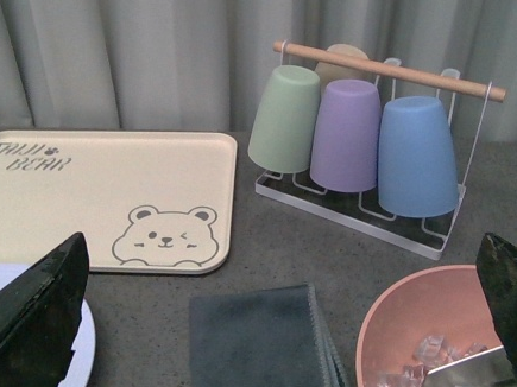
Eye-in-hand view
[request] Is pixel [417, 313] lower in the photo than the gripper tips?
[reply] yes
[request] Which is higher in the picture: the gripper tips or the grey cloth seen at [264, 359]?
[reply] the gripper tips
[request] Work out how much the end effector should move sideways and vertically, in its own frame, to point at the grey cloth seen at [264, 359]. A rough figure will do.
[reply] 1 in right, then 11 in down
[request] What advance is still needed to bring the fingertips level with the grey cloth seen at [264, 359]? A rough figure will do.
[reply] 7 in
